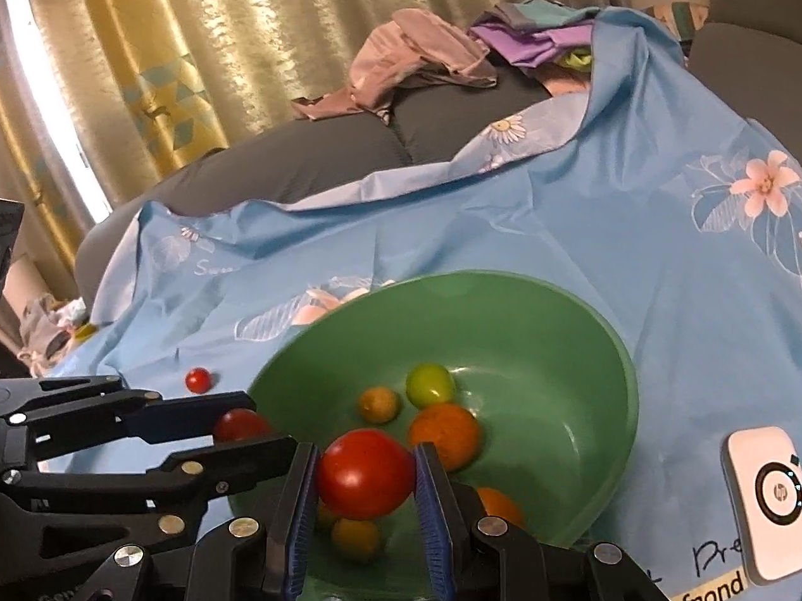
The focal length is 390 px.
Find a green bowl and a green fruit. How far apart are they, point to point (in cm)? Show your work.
Green bowl: at (538, 365), depth: about 22.5 cm
Green fruit: at (430, 383), depth: about 24.7 cm
Offset across the image: about 6.7 cm
Depth offset = 24.7 - 22.5 = 2.2 cm
Distance = sqrt(offset across the image^2 + depth offset^2) = sqrt(6.7^2 + 2.2^2) = 7.1 cm
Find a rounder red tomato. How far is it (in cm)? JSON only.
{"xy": [366, 471], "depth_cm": 10.7}
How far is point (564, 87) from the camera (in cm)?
47.2
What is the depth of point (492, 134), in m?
0.488
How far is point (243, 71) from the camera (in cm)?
81.5
